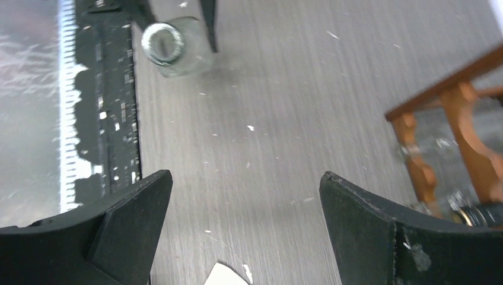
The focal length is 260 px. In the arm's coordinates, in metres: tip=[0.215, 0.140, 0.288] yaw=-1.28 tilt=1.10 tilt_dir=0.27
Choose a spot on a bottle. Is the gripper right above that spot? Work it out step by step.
Bottle: at (175, 44)
Where the gripper would land: (236, 194)
Error right in the image: about -0.049 m
Error up in the image: about 0.095 m
Image right, in the arm's axes = (cos(yaw), sin(yaw)) = (cos(-1.28), sin(-1.28)) = (0.287, -0.958)
Image up, in the arm's axes = (-sin(yaw), cos(yaw)) = (0.958, 0.287)
Move = error right * image right + error up * image up = -0.049 * (0.287, -0.958) + 0.095 * (0.958, 0.287) = (0.077, 0.074) m
Goal = tip + move = (0.215, 0.140) + (0.077, 0.074) = (0.292, 0.214) m
Length of the move = sqrt(0.077^2 + 0.074^2) = 0.107 m
Lined up (within 0.02 m)? 0.107 >= 0.02, so no
